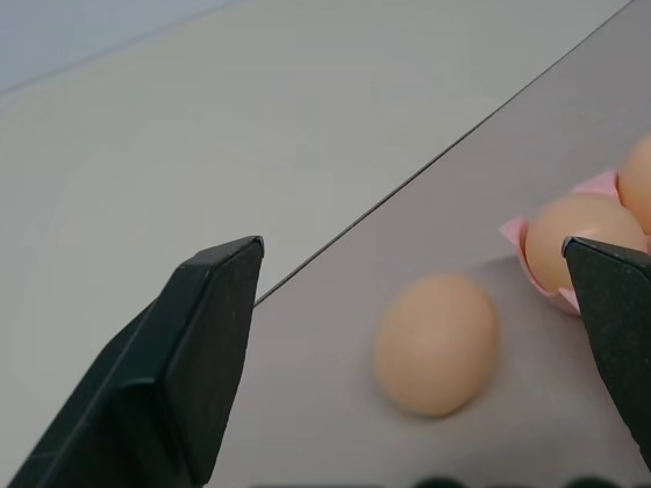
Input: Is the loose egg more than 0.06 metres in width? Write 1 for yes and 0 for no.
Output: 0
